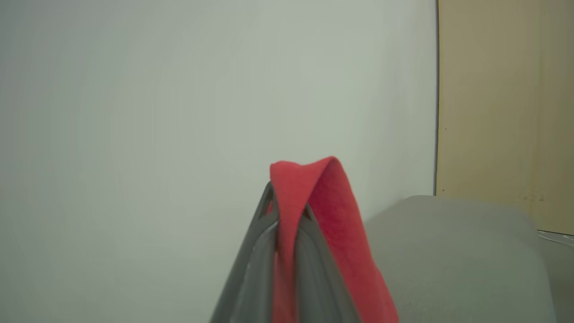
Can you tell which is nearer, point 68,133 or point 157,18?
point 68,133

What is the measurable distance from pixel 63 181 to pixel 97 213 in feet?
0.239

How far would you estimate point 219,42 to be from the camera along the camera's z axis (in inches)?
19.62

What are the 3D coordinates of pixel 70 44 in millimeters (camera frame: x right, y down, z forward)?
(-350, -180, 337)

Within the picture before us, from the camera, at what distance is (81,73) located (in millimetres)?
349

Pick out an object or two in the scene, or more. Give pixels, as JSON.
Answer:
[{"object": "beige panel", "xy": [502, 112]}, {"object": "seat", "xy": [448, 256]}, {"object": "red fabric", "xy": [341, 215]}]

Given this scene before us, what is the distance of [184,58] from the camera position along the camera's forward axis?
0.455 m

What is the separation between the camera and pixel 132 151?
40.3 cm

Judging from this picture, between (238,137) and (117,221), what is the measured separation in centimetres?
29.2

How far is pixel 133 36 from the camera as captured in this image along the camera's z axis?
394mm

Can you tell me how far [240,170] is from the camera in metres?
0.548

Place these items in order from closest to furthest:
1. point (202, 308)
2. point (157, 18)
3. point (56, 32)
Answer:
point (56, 32)
point (157, 18)
point (202, 308)

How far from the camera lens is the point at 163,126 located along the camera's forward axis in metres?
0.435

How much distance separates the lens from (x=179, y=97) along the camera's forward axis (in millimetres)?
452

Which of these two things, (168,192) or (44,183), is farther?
(168,192)

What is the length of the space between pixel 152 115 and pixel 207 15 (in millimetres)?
255

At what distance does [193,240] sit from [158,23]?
45.0 cm

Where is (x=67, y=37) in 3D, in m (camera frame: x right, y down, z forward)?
(-0.353, -0.190, 0.334)
